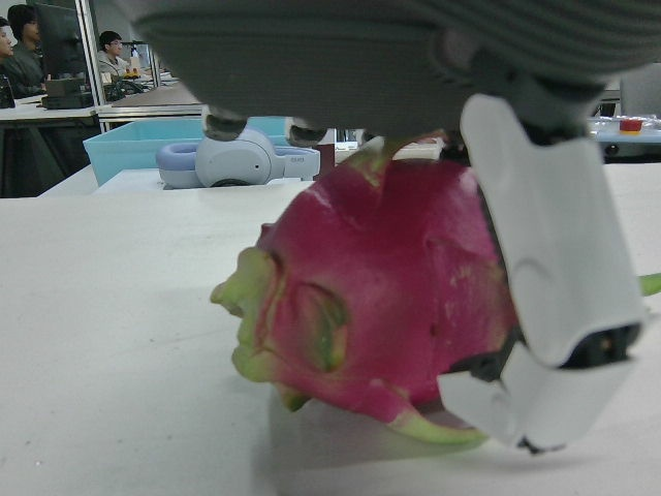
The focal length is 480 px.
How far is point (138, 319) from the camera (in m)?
0.279
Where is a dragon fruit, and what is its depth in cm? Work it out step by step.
Position in the image: (373, 286)
Opposite edges: (335, 405), (408, 160)
Apparent size = √((408 - 335)² + (405 - 160)²) = 256 px
True size ≈ 8.6 cm
Depth = focal length · true size / apparent size = 480 · 8.6 / 256 = 16.1 cm
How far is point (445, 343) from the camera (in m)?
0.151
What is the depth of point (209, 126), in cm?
15.8
